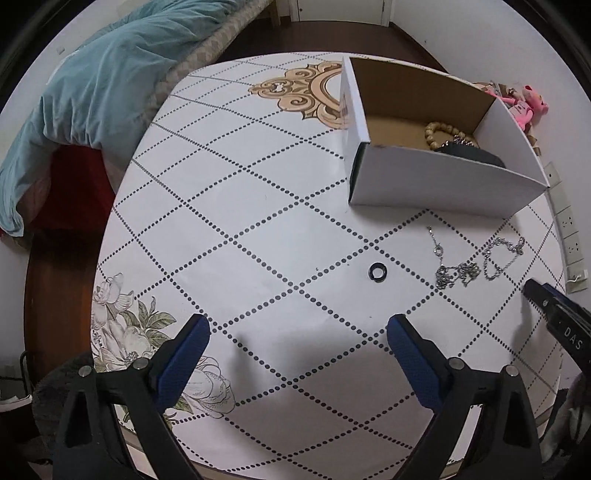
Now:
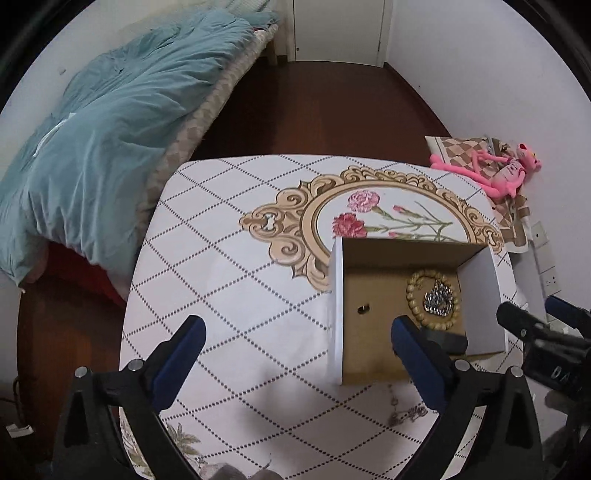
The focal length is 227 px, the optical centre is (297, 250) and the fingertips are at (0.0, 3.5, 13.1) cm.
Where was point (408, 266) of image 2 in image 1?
[424, 117]
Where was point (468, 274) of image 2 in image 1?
[486, 132]
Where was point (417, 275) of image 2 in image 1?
[434, 125]
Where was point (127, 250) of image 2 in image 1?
[132, 130]
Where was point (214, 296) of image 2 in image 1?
[218, 142]
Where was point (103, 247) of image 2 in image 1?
[109, 124]
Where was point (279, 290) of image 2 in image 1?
[289, 129]
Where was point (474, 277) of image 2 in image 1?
[496, 129]
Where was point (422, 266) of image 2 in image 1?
[438, 119]
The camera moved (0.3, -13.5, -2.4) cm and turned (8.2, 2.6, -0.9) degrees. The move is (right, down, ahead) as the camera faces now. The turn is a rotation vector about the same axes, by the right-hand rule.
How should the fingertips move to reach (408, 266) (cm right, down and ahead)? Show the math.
Match in image 1: (424, 117)
Lens distortion: too large to triangulate
Depth by eye ≈ 23.7 cm
Right of the camera ≈ 12.7 cm
Down from the camera ≈ 1.7 cm
From the fingertips = (right, down, depth) - fingertips = (12.7, 1.7, 23.7) - (0.0, 3.5, 13.1) = (12.7, -1.8, 10.6) cm
Would the fingertips close on that exact spot? no
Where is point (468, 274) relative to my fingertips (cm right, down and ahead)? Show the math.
Match in image 1: (486, 132)
Lens distortion: too large to triangulate
Depth by eye ≈ 21.5 cm
Right of the camera ≈ 20.7 cm
Down from the camera ≈ 2.9 cm
From the fingertips = (right, down, depth) - fingertips = (20.7, 2.9, 21.5) - (0.0, 3.5, 13.1) = (20.7, -0.6, 8.4) cm
Would the fingertips close on that exact spot? no
